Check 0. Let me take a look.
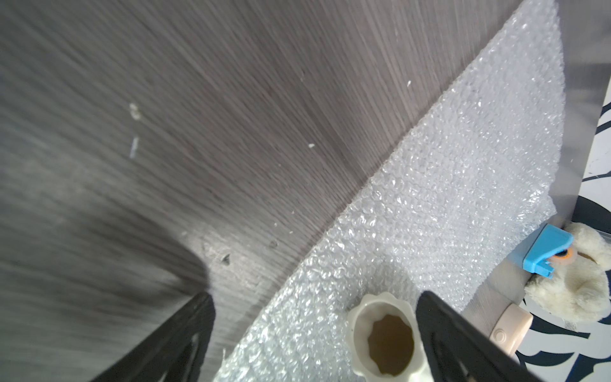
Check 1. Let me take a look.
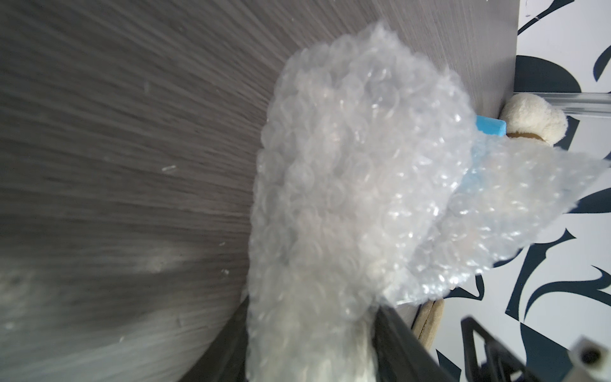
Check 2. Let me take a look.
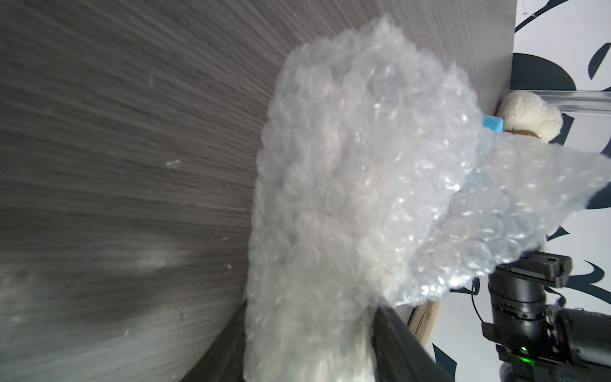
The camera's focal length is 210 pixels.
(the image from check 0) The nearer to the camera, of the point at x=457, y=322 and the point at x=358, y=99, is the point at x=457, y=322.
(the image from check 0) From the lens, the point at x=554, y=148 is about 0.29 m away.
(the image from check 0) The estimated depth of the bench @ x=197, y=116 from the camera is 0.08 m.
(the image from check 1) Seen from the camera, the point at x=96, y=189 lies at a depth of 0.06 m.
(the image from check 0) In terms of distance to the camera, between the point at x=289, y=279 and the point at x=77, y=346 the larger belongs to the point at x=289, y=279.
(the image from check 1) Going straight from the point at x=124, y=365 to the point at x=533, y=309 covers 0.68 m.
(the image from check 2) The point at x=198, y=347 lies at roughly 0.10 m from the camera.
